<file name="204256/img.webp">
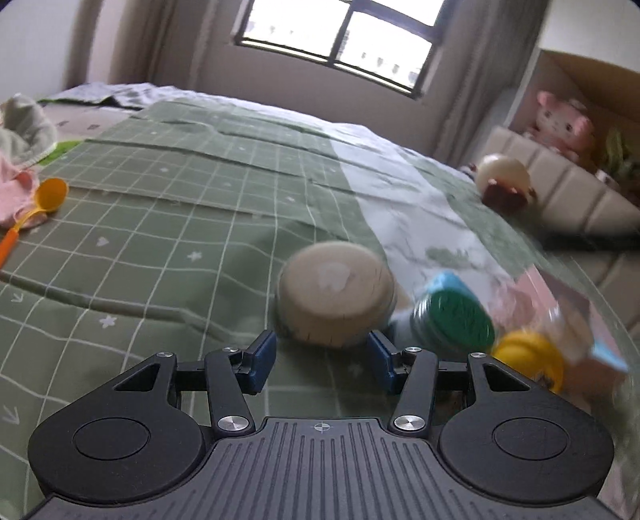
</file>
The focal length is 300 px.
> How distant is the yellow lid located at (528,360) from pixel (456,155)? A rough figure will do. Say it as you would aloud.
two thousand one hundred twenty-four millimetres
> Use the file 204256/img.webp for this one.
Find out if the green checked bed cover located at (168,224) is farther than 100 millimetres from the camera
yes
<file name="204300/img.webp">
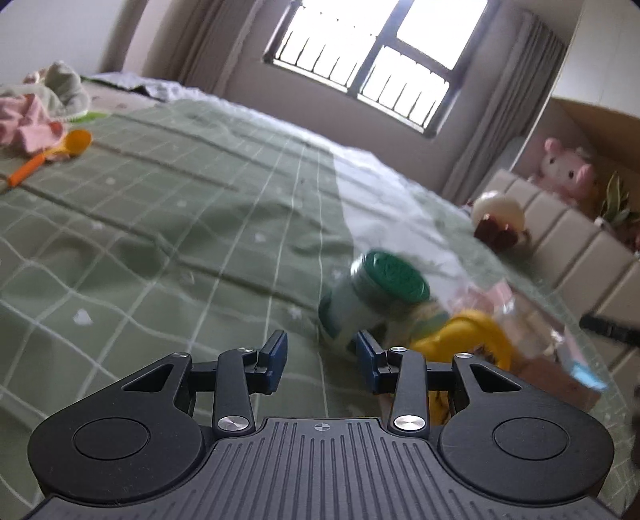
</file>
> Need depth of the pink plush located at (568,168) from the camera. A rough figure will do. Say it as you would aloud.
one thousand fifty-six millimetres
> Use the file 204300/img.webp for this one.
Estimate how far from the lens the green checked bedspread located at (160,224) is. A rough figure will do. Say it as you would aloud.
two hundred fifty millimetres
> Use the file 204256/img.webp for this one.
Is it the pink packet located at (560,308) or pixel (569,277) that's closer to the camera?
the pink packet located at (560,308)
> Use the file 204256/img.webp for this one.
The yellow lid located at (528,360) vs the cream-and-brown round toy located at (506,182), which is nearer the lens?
the yellow lid
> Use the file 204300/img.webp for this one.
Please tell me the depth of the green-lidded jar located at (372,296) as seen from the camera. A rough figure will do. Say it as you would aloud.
two hundred twenty millimetres
